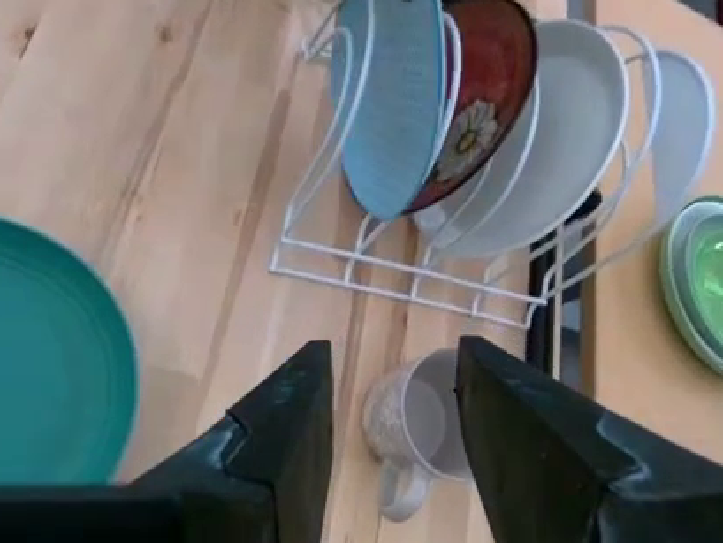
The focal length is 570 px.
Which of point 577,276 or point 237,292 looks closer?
point 237,292

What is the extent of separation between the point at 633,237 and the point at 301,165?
0.448 metres

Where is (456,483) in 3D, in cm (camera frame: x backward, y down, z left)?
(-52.9, 19.6, -8.7)

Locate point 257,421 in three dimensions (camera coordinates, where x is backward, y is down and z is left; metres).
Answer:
(-0.071, 0.019, 0.013)

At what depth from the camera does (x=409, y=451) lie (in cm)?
42.3

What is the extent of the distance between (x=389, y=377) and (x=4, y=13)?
0.464m

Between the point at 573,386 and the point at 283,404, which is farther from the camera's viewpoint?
the point at 573,386

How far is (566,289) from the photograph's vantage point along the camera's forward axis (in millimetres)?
660

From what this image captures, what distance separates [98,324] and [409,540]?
31.7cm

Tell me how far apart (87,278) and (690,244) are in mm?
677

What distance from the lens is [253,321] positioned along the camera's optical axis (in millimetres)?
494

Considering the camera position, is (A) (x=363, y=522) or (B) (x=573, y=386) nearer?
(A) (x=363, y=522)

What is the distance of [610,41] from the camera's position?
46.6 centimetres

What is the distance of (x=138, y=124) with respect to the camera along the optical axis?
504 millimetres

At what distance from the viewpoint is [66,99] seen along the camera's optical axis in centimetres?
48.3

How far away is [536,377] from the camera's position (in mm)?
85

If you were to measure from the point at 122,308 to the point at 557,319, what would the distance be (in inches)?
17.21

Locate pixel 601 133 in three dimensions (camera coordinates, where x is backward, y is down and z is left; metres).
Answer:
(-0.459, -0.109, -0.190)

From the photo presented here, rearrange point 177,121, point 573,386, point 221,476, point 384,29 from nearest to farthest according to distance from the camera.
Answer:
point 221,476
point 384,29
point 177,121
point 573,386

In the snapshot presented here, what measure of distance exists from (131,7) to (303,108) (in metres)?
0.189

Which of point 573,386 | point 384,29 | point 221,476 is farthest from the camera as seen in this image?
point 573,386

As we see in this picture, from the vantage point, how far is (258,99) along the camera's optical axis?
56.5 centimetres

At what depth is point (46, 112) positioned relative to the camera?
47.3 cm
